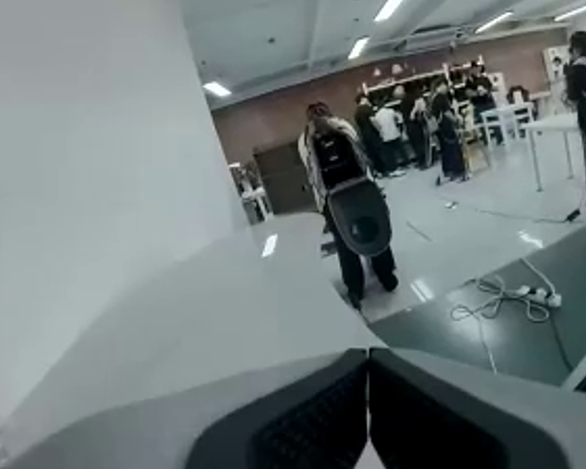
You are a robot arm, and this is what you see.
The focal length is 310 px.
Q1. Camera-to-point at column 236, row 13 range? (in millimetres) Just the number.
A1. 3163

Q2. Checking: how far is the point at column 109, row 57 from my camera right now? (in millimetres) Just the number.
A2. 1073

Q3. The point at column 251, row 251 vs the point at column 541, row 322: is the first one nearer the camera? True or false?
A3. true

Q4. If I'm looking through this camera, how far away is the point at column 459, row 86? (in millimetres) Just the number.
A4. 4091

